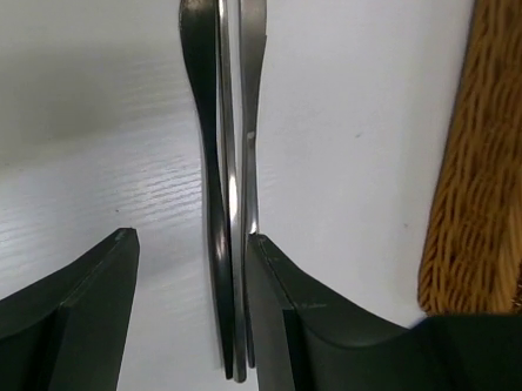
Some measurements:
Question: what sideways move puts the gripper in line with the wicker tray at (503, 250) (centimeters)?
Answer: 17.1 cm right

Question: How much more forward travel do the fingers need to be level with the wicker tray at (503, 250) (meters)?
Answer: Approx. 0.055 m

